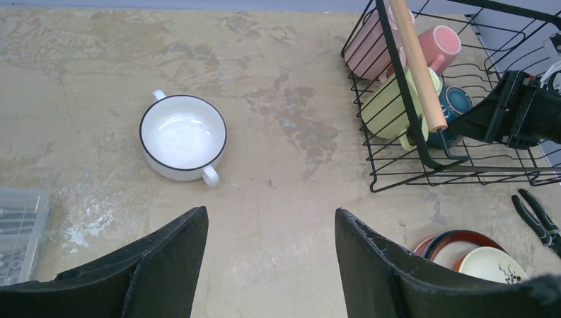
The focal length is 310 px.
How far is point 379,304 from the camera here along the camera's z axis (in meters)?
0.077

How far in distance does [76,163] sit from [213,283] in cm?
23.2

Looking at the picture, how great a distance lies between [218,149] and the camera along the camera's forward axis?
15.70 inches

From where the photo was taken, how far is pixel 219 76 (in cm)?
50.1

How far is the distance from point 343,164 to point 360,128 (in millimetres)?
71

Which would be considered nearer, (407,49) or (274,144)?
(407,49)

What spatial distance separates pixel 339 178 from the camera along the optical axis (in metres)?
0.492

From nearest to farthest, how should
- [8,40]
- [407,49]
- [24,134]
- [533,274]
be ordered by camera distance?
[407,49]
[24,134]
[8,40]
[533,274]

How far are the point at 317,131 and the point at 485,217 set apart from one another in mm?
351

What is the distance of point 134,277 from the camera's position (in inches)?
3.00

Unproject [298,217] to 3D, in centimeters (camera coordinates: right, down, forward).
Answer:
(2.6, 8.5, 44.9)

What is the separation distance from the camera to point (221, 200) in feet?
1.399

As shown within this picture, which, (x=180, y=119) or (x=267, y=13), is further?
(x=267, y=13)

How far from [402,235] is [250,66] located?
0.376m

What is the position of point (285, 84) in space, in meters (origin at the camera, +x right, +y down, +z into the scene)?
(0.009, -0.129, 0.531)

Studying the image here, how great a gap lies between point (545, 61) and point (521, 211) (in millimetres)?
335

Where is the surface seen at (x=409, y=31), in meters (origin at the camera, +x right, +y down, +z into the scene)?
(0.157, -0.154, 0.367)

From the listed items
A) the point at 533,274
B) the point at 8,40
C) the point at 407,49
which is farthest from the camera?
the point at 533,274

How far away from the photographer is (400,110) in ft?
1.483

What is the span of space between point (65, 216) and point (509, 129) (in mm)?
584

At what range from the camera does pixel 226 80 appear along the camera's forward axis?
50.2 centimetres

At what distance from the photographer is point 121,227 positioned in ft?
1.244

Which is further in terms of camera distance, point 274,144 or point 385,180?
point 385,180
